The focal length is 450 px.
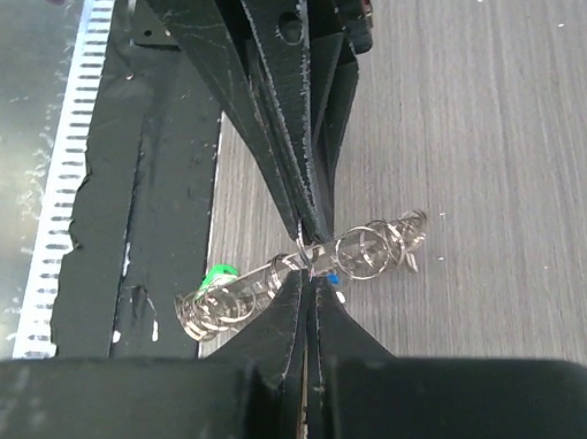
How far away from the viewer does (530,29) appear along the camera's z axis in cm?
38.1

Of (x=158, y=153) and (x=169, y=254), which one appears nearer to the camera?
(x=169, y=254)

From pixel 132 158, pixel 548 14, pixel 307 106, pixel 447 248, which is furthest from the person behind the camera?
pixel 548 14

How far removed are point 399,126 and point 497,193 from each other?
9.2cm

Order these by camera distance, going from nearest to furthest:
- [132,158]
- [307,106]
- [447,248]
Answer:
[307,106], [447,248], [132,158]

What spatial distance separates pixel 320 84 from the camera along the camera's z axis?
16.5 cm

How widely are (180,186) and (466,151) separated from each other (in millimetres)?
225

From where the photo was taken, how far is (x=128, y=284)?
0.329 m

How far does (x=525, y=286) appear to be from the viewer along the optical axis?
0.319 meters

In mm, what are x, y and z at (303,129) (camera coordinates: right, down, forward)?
(3, -30, 151)

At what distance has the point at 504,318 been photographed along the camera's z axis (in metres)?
0.313

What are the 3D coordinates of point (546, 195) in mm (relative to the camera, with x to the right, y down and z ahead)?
(195, -18, 338)

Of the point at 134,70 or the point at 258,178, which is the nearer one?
the point at 258,178

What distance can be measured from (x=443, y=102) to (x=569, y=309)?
0.185 meters

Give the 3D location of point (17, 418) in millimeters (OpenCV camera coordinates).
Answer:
(-19, 14, 32)

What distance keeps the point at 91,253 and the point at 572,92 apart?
0.401m

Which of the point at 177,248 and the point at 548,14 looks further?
the point at 548,14

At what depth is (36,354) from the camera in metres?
0.316

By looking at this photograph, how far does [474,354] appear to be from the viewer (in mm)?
307

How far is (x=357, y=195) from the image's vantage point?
1.124 ft

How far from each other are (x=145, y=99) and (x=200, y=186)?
0.088 meters

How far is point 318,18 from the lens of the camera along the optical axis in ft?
0.528

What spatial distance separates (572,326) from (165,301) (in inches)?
11.51
